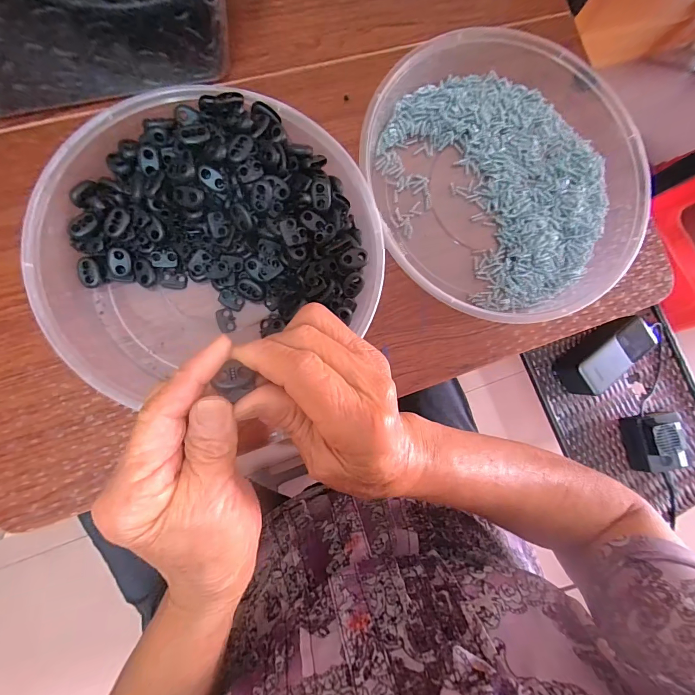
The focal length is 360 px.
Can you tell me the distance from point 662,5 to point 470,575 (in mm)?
1267

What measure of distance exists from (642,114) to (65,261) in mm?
1468

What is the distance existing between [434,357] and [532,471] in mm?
107

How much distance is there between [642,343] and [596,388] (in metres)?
0.11

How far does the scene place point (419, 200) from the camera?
30.6 cm

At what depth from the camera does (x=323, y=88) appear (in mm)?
309

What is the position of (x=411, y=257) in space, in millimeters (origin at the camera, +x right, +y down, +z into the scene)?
(53, -74, 299)

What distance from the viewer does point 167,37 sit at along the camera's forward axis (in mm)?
248

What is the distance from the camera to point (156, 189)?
0.794 feet

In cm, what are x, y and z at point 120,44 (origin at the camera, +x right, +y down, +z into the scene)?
(-15.1, -20.1, 24.1)

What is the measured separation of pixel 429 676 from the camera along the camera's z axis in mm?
184

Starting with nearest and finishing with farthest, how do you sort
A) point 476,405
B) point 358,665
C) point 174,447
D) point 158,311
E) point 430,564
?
1. point 174,447
2. point 358,665
3. point 430,564
4. point 158,311
5. point 476,405

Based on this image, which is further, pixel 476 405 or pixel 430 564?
pixel 476 405

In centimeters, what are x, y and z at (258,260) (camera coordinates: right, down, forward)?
(-6.6, -6.4, 26.8)

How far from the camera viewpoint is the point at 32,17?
0.674 ft

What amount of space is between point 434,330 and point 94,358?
246 mm

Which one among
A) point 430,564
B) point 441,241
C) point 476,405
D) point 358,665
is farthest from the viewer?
point 476,405

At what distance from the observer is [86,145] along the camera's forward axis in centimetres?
24.0

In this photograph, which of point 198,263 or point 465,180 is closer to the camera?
point 198,263

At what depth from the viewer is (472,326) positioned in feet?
0.98

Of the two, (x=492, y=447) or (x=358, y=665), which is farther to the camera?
(x=492, y=447)

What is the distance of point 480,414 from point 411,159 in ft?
2.36

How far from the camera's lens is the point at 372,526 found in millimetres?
304
